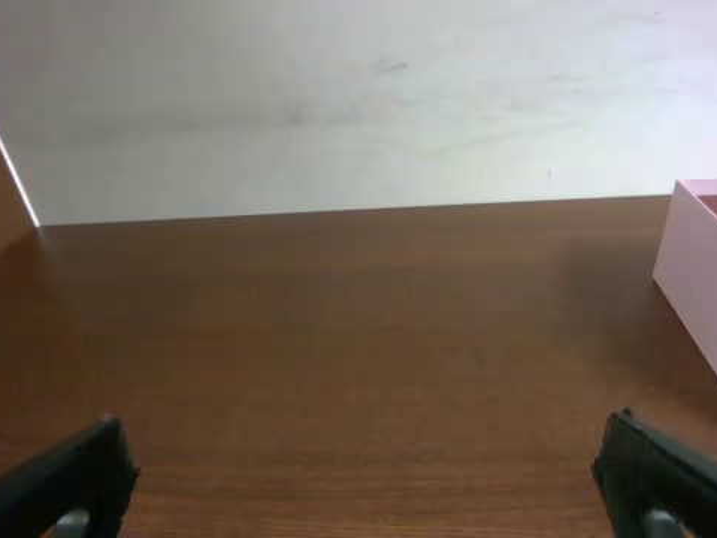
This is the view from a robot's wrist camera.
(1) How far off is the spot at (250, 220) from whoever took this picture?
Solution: ~63.0 centimeters.
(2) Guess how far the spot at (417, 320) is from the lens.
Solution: ~40.8 centimeters.
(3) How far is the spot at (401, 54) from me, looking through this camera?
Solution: ~53.2 centimeters.
